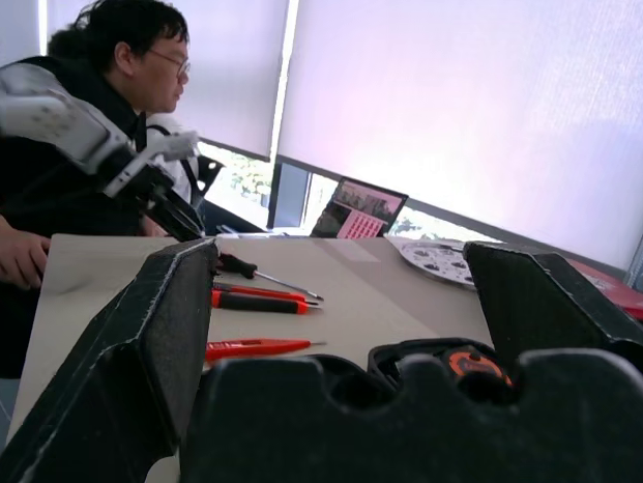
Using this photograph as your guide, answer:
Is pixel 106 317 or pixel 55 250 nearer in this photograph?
pixel 106 317

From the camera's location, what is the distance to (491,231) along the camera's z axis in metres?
0.957

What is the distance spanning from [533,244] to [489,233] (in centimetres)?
10.2

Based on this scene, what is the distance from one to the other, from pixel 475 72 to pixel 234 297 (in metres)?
0.878

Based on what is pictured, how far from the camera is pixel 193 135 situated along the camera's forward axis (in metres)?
0.473

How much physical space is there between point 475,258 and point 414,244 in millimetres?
695

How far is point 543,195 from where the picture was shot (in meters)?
0.883

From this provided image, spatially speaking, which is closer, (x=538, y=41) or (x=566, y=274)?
(x=566, y=274)

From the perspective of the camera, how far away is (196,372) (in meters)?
0.079

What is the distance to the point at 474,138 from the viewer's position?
100.3 centimetres

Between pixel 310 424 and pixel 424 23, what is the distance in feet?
4.177

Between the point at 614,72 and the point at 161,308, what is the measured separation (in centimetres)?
98.7

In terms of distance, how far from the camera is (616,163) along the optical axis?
2.562 ft

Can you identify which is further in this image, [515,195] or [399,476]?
[515,195]

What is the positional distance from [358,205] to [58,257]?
80.7 cm

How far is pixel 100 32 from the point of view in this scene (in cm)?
83.8

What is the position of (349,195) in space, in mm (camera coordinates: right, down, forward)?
(80, -135, 1177)

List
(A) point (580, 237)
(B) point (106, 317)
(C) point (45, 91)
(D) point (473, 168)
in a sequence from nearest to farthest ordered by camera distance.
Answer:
(B) point (106, 317)
(C) point (45, 91)
(A) point (580, 237)
(D) point (473, 168)

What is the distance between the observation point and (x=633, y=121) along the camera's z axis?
0.761 m

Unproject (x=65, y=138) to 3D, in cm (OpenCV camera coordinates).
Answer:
(-25.8, -10.4, 40.5)

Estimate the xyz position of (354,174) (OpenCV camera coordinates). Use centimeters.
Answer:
(10.7, -21.8, 132.1)

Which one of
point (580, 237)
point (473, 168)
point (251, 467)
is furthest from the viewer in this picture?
point (473, 168)

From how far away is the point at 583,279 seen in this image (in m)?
0.070
